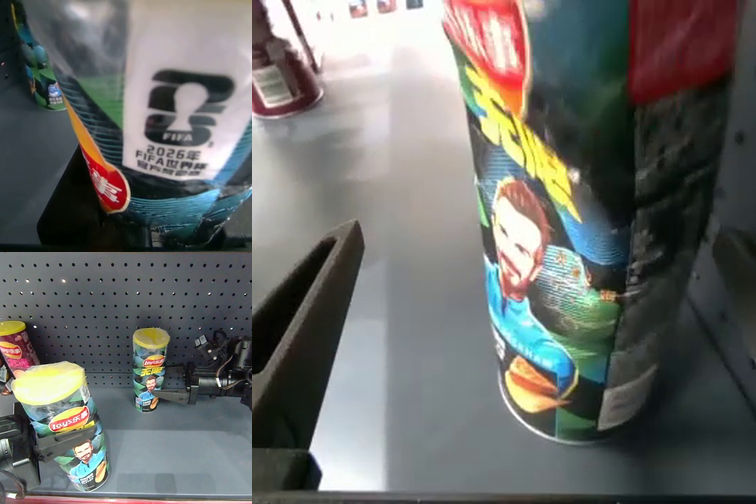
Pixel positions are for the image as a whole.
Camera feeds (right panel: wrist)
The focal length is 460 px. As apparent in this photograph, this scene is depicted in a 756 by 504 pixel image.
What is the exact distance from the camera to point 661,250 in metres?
0.111

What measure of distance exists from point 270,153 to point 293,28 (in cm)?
12.0

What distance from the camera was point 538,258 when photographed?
123 mm

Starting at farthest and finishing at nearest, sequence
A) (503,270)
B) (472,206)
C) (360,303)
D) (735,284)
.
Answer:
1. (472,206)
2. (360,303)
3. (503,270)
4. (735,284)

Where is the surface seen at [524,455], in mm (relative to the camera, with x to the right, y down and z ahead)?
(9, 90, 202)

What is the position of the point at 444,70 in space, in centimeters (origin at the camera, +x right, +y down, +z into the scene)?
(-6.4, -19.4, 48.9)

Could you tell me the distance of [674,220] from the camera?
0.106 meters

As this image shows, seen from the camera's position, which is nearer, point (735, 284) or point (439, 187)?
point (735, 284)

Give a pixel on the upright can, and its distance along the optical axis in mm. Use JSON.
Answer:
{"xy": [588, 240], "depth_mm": 109}

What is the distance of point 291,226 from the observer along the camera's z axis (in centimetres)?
32.7

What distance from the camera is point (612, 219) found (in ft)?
0.335

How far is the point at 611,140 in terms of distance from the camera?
8.9cm

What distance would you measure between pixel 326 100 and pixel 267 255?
223mm

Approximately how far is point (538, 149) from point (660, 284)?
5.1 centimetres

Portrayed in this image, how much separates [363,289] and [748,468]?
220 mm

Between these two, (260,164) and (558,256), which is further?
(260,164)

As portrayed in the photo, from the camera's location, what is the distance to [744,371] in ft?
0.657

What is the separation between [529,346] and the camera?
15.2 centimetres
